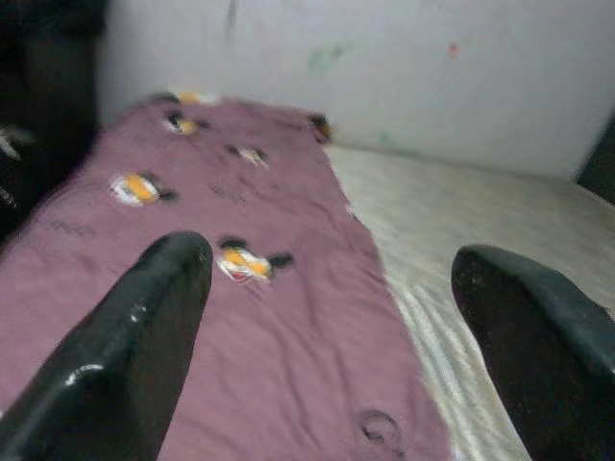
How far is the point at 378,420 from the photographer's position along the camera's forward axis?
0.455 m

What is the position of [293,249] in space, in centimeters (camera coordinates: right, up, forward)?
(-3.1, -3.9, 73.7)

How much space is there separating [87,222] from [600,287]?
42.67 inches

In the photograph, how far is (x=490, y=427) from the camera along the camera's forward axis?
1.667 feet

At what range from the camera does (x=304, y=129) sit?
50.95 inches

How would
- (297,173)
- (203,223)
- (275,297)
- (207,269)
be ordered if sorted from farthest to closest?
(297,173) → (203,223) → (275,297) → (207,269)

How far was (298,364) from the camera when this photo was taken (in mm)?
504

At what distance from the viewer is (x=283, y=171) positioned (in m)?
1.031

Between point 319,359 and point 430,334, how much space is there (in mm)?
221

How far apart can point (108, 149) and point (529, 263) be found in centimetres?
102.8

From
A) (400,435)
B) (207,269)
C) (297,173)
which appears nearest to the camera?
(207,269)

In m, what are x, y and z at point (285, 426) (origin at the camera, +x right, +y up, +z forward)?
(-0.026, -0.218, 0.430)

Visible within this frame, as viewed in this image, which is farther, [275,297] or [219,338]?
[275,297]

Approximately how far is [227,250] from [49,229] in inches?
11.86

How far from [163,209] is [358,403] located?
1.710 ft

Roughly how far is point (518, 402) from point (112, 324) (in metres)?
0.075

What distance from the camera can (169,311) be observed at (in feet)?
0.239

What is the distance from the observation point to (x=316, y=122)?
1311mm

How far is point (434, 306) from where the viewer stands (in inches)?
27.77

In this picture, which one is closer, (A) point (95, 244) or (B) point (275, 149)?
(A) point (95, 244)

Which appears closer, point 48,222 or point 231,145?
point 48,222

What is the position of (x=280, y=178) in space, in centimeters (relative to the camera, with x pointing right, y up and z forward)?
(-7.5, 12.8, 99.1)

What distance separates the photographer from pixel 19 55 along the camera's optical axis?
86.0 cm
